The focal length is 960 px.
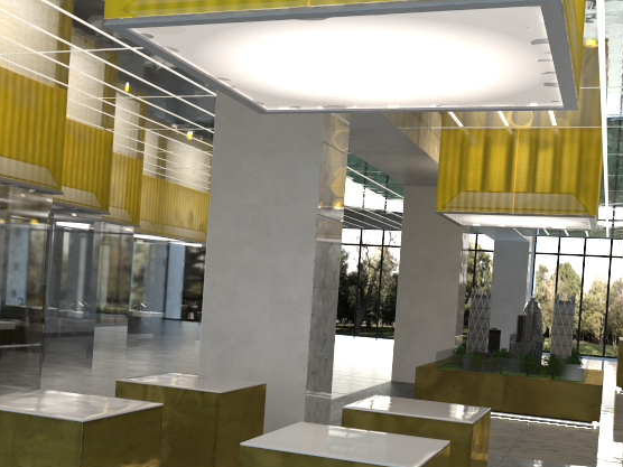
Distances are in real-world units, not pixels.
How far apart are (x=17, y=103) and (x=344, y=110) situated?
8.99 m

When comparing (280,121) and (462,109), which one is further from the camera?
(280,121)

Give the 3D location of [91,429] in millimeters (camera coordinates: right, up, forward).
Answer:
(-1780, -1585, 7497)

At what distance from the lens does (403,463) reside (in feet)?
22.3

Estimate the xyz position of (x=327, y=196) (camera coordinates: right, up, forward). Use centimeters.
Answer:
(20, 51, 1372)

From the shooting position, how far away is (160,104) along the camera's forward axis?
19505mm

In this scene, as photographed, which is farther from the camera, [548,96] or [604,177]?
[604,177]

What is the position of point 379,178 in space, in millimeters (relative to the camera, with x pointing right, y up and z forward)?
(1995, 1660, 30233)

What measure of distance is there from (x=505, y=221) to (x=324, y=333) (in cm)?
935

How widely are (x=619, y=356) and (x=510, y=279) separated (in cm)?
1846

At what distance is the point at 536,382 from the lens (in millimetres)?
20317

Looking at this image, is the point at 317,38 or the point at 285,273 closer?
the point at 317,38

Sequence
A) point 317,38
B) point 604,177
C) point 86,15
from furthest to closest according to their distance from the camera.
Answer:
point 604,177 → point 86,15 → point 317,38

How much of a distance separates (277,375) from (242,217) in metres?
2.27

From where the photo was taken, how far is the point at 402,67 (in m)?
7.98

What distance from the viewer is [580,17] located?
867cm

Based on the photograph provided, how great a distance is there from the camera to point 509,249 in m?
48.3

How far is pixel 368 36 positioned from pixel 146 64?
953 cm

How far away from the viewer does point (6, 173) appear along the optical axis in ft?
54.1

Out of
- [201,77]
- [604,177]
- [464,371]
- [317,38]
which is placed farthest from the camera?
[604,177]

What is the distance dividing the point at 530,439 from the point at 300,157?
7132 mm

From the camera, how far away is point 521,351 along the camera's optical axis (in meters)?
22.3

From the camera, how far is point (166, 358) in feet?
91.3
